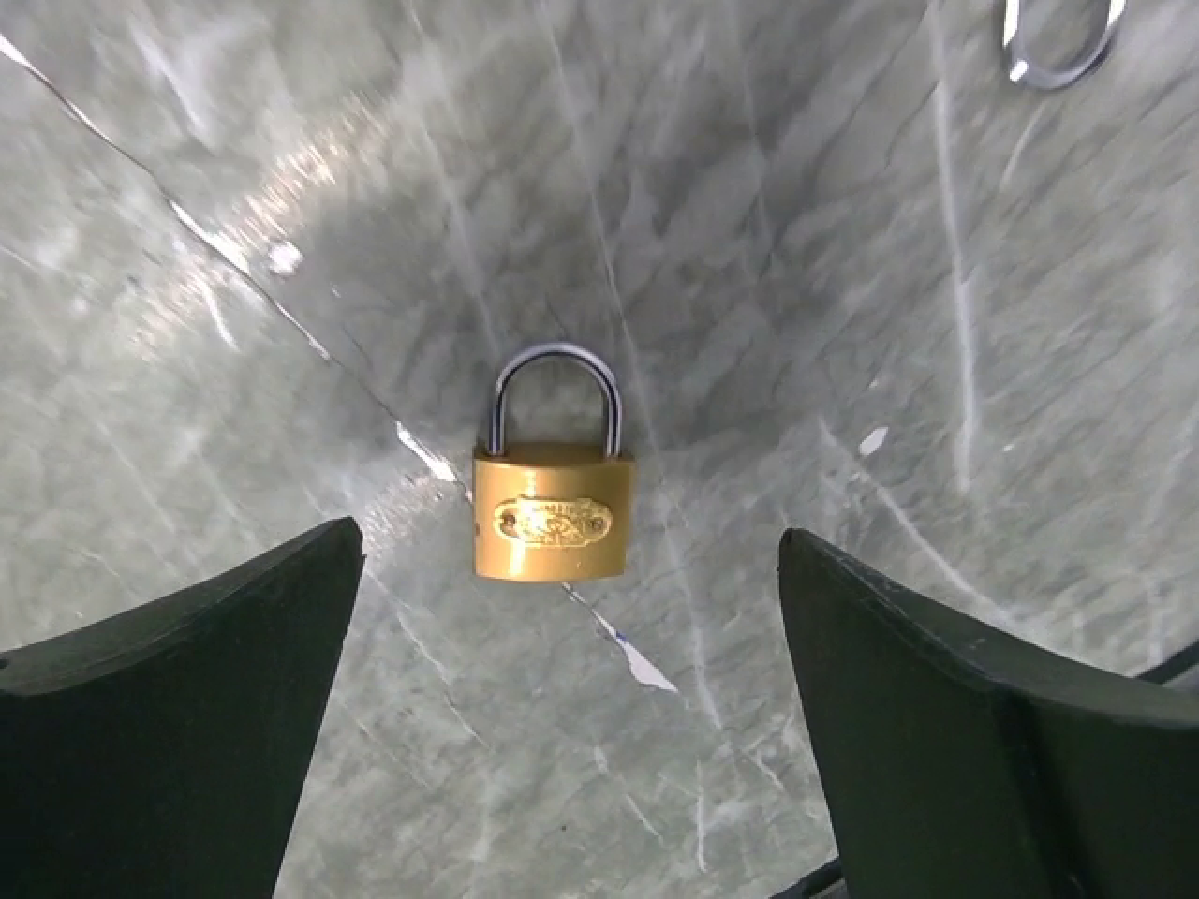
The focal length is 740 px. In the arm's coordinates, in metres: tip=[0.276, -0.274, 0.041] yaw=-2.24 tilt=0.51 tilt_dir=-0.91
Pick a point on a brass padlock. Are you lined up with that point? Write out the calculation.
Brass padlock: at (551, 501)
Spot straight below the gripper: (560, 500)
Error right in the picture ≈ -0.003 m
Error up in the picture ≈ 0.000 m
Picture right, in the arm's axes = (cos(yaw), sin(yaw)) = (cos(-2.24), sin(-2.24)) = (-0.620, -0.784)
Picture up, in the arm's axes = (-sin(yaw), cos(yaw)) = (0.784, -0.620)
Move = error right × picture right + error up × picture up = -0.003 × (-0.620, -0.784) + 0.000 × (0.784, -0.620) = (0.002, 0.002) m
Target = tip + move = (0.276, -0.274) + (0.002, 0.002) = (0.278, -0.272) m
Distance to move = √(0.002² + 0.002²) = 0.003 m
Lined up (within 0.02 m)? 0.003 < 0.02, so yes
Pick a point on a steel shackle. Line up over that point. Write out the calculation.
Steel shackle: at (547, 351)
Spot straight below the gripper: (560, 500)
Error right in the picture ≈ -0.003 m
Error up in the picture ≈ 0.032 m
Picture right, in the arm's axes = (cos(yaw), sin(yaw)) = (cos(-2.24), sin(-2.24)) = (-0.620, -0.784)
Picture up, in the arm's axes = (-sin(yaw), cos(yaw)) = (0.784, -0.620)
Move = error right × picture right + error up × picture up = -0.003 × (-0.620, -0.784) + 0.032 × (0.784, -0.620) = (0.027, -0.017) m
Target = tip + move = (0.276, -0.274) + (0.027, -0.017) = (0.303, -0.291) m
Distance to move = √(0.027² + (-0.017)²) = 0.032 m
Already lined up (within 0.02 m)? 0.032 ≥ 0.02, so no
